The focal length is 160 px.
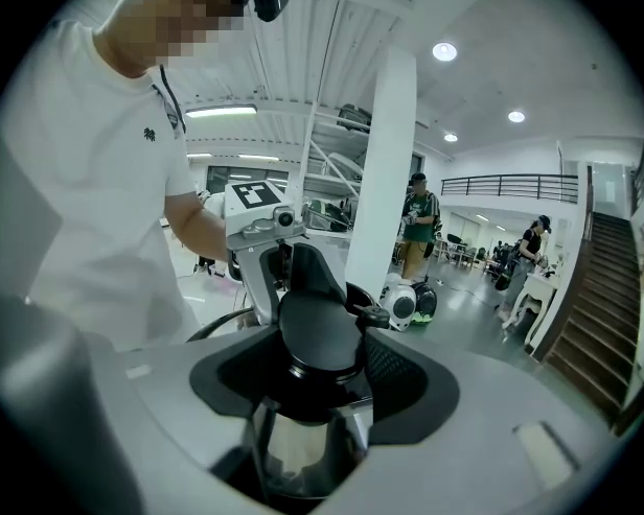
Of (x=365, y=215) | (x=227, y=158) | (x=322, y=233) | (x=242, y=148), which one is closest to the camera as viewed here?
(x=365, y=215)

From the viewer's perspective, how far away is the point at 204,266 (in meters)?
2.281

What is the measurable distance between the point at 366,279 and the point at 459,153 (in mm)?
8342

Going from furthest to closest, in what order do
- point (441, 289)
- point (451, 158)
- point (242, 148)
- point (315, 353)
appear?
point (451, 158) → point (242, 148) → point (441, 289) → point (315, 353)

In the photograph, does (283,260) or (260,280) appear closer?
(260,280)

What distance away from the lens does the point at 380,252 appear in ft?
3.512

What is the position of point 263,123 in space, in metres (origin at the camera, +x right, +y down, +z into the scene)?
(-1.272, -2.882, 2.680)

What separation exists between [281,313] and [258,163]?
20.797 ft

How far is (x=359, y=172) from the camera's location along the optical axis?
1.237m

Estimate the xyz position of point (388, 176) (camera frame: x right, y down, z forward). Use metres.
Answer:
(0.441, -0.542, 0.930)

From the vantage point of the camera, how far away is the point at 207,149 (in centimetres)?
389.8

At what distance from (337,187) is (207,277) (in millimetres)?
2212

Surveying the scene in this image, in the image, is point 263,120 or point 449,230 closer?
point 263,120

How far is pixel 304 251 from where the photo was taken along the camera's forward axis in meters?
0.196

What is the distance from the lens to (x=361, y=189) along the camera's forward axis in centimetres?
109.7

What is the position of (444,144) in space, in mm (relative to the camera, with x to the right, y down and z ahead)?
(5151, -4723, 4702)

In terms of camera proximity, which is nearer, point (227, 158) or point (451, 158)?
point (227, 158)

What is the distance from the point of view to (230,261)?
17.5cm

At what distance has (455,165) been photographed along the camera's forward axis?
16.996ft

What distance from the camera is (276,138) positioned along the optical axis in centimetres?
346.5

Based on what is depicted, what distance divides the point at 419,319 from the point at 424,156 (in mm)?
7565

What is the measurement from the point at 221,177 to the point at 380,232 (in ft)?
21.039

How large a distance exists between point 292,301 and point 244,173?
650.0 centimetres
